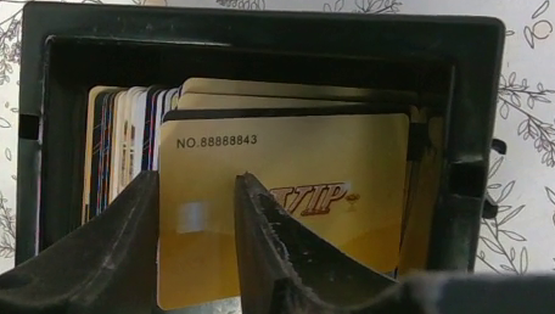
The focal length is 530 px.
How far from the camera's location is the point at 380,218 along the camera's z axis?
157mm

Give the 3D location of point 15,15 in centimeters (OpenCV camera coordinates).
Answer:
(-11.8, -6.4, 21.9)

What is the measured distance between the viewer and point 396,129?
15.5cm

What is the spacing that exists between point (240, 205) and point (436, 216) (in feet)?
0.150

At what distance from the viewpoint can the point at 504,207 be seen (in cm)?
19.7

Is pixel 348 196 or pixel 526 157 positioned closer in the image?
pixel 348 196

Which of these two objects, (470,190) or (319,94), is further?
(319,94)

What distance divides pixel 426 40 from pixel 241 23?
0.042 metres

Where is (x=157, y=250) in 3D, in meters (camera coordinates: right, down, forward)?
(-0.029, 0.023, 0.127)

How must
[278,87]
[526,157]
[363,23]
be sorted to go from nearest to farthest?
[363,23] → [278,87] → [526,157]

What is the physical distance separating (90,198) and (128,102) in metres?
0.032

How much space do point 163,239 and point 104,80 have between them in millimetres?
53

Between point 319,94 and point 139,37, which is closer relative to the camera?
point 139,37

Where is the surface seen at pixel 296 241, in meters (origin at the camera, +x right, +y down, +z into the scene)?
(0.003, 0.014, 0.094)

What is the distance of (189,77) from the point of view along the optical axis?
152mm

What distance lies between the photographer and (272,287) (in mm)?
73

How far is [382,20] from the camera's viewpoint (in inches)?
4.69

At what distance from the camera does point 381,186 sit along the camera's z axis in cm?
15.6

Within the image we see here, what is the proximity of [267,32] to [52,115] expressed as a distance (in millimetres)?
64

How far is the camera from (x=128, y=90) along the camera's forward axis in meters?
0.150

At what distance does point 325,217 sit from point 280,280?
78mm

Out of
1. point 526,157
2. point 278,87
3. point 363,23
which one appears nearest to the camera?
point 363,23

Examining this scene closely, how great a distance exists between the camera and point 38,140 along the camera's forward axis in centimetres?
13.8
